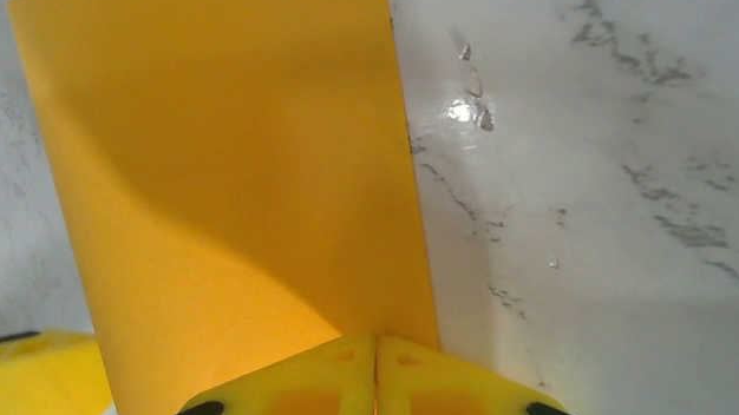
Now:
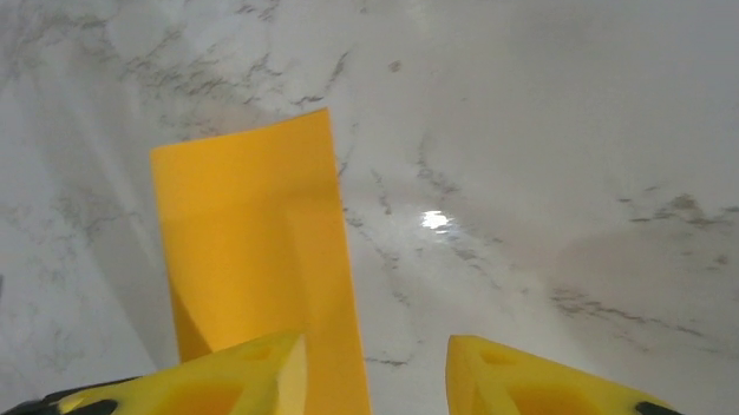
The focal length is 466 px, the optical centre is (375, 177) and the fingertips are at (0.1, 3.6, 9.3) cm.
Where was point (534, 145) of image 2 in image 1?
out of view
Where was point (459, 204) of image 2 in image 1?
[691, 111]
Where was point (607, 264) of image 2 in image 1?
out of view
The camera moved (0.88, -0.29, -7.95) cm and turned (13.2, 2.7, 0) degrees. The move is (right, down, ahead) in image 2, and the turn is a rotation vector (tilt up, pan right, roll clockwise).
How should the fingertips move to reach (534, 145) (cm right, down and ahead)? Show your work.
Same point in image 1: out of view, so can't triangulate
Depth by eye ≈ 11.8 cm
Right of the camera = (x - centre x) · depth / focal length = (534 - 375) · 11.8 / 466 = 4.0 cm
Down from the camera = (y - centre y) · depth / focal length = (145 - 177) · 11.8 / 466 = -0.8 cm
Offset = (right, down, depth) - fingertips = (4.0, -0.8, 11.8) - (0.1, 3.6, 9.3) = (3.9, -4.4, 2.5) cm
Would the fingertips close on that exact spot? no
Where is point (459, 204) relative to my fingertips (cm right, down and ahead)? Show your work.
Same point in image 1: (691, 111)
Lens distortion: small
Corrected for the turn = (691, 111) rotated by (-13.2, -2.7, 0) degrees = (658, 219)
Shift in x = 658 - 459 = 199 px
Pixels from centre = 658 - 375 = 283 px
Depth = (focal length · move right - pixels from centre · move ahead) / shift = (466 · 0.88 - 283 · (-7.95)) / 199 = (410.08 - (-2249.85)) / 199 = 2659.93 / 199 = 13.4 cm
Right of the camera = (x - centre x) · depth / focal length = (459 - 375) · 13.4 / 466 = 2.4 cm
Down from the camera = (y - centre y) · depth / focal length = (204 - 177) · 13.4 / 466 = 0.8 cm
Offset = (right, down, depth) - fingertips = (2.4, 0.8, 13.4) - (0.1, 3.6, 9.3) = (2.3, -2.8, 4.1) cm
Would the fingertips close on that exact spot? no
